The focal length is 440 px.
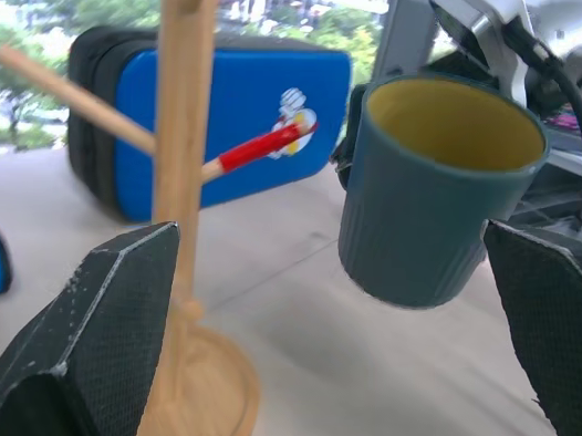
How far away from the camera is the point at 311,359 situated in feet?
1.148

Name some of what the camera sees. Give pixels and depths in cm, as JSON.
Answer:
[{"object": "red-tipped peg", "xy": [259, 148], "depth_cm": 21.5}]

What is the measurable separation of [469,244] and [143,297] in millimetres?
162

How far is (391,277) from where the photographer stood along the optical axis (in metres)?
0.219

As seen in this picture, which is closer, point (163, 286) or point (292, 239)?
point (163, 286)

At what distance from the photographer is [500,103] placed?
20.6cm

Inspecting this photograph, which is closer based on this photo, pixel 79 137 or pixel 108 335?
pixel 108 335

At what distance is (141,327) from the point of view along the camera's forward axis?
78mm

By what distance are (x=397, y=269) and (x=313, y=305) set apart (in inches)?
8.02

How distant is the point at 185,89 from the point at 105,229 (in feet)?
1.003

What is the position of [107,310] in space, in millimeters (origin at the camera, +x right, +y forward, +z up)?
(-27, 66, -14)

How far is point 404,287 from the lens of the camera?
22.0 cm

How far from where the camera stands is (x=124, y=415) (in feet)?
0.231

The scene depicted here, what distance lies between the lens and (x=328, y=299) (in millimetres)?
420

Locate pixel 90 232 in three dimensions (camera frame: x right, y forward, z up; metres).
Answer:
(-0.198, 0.433, -0.015)

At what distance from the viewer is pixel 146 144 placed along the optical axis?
0.642ft

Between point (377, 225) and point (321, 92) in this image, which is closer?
point (377, 225)

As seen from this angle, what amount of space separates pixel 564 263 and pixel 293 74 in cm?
46.3
